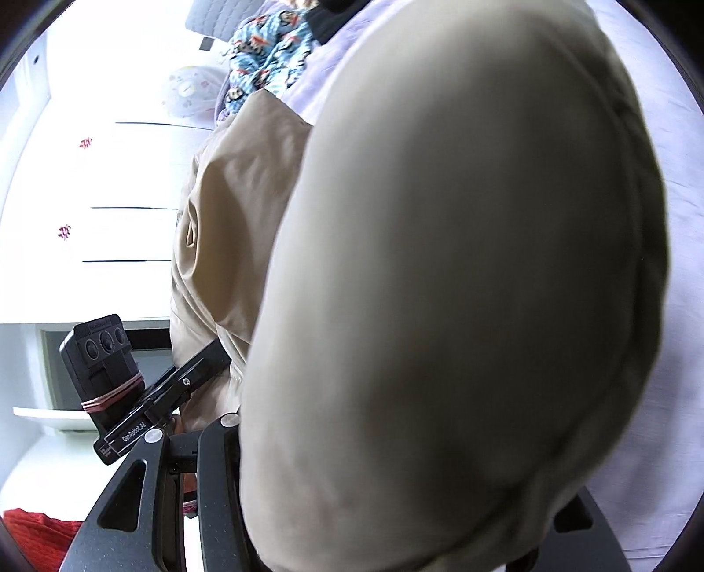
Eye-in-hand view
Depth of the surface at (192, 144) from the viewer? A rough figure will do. ~5 ft.
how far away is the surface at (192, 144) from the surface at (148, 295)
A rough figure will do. ~4 ft.
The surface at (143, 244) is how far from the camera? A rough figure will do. ~5 ft.
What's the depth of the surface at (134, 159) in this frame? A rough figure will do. ~4 ft.
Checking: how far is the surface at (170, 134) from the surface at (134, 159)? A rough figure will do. ~1 ft.
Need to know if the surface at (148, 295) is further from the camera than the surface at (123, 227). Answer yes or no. Yes.
